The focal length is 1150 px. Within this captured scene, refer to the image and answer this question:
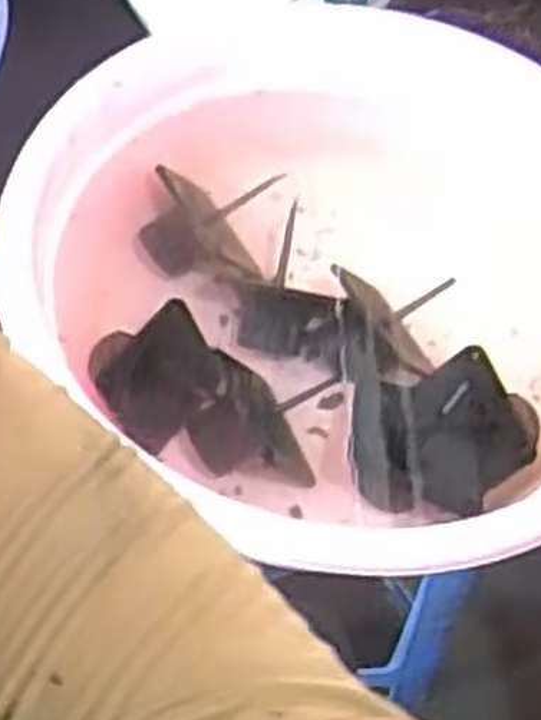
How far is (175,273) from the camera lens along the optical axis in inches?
32.70

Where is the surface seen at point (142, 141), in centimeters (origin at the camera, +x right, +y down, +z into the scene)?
(-9.1, -15.2, 81.7)

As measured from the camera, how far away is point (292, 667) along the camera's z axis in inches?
9.94

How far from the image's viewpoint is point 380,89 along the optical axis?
0.89m

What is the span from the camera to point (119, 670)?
25.2 cm

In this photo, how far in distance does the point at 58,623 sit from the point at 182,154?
0.63m

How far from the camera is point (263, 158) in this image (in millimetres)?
879

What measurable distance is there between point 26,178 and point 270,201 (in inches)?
7.58

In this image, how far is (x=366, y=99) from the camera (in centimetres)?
88.9

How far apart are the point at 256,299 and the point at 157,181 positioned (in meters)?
0.12

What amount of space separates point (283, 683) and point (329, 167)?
68.0 centimetres

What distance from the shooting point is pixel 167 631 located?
0.832ft

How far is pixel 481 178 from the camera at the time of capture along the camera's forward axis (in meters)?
0.88

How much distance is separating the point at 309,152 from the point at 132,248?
15.6cm

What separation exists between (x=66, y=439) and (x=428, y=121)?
64.9 cm

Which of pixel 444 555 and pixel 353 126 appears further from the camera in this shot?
pixel 353 126

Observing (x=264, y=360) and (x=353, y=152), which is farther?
(x=353, y=152)

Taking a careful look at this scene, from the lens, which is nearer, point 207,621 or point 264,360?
point 207,621

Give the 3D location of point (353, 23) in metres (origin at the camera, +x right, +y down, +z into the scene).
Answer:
(0.058, -0.246, 0.886)

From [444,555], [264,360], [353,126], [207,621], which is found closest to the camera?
[207,621]

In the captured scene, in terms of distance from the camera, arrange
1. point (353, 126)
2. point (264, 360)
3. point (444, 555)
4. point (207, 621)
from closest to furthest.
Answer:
point (207, 621)
point (444, 555)
point (264, 360)
point (353, 126)

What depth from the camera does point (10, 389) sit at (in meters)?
0.30

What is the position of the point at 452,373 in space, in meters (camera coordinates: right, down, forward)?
(0.120, 0.011, 0.792)
